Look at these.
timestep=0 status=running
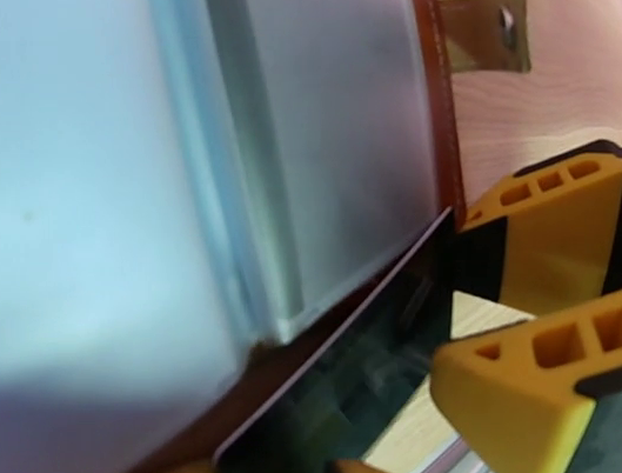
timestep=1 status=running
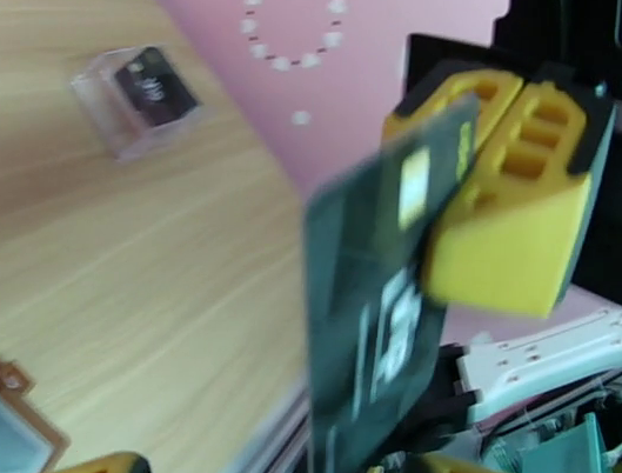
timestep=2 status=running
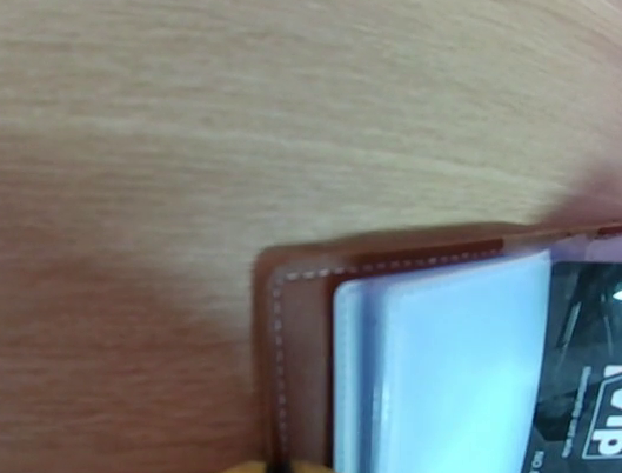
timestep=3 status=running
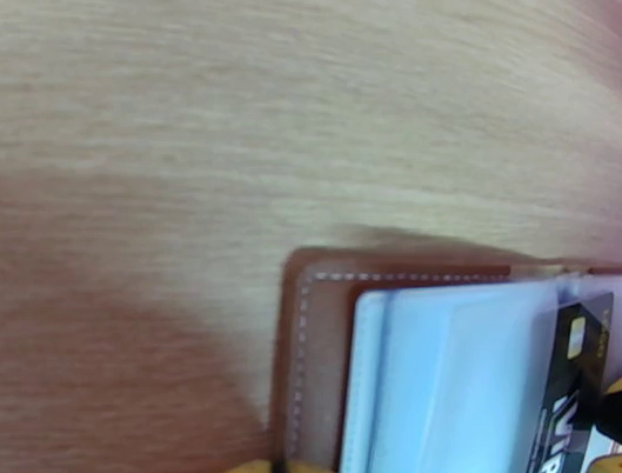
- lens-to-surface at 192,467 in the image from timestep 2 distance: 9 centimetres
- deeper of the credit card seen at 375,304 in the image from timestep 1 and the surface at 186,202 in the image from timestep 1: The surface at 186,202 in the image from timestep 1
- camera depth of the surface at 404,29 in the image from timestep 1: 66 centimetres
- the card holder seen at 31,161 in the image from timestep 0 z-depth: 5 centimetres
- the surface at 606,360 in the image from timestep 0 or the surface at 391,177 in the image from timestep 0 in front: The surface at 606,360 in the image from timestep 0
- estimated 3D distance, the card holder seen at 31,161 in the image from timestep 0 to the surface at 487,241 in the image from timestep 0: 12 centimetres
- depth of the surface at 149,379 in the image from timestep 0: 6 centimetres
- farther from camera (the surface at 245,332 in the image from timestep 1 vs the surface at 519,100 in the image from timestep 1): The surface at 245,332 in the image from timestep 1
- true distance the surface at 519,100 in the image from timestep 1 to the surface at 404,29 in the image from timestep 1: 61 centimetres
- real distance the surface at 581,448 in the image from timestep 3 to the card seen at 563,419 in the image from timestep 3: 2 centimetres
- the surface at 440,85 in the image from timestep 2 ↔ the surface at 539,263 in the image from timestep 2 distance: 5 centimetres
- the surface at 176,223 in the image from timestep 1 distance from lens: 47 centimetres
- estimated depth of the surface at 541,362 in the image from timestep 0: 9 centimetres
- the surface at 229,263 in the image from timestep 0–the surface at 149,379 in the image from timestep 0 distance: 2 centimetres
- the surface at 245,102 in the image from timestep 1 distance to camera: 76 centimetres
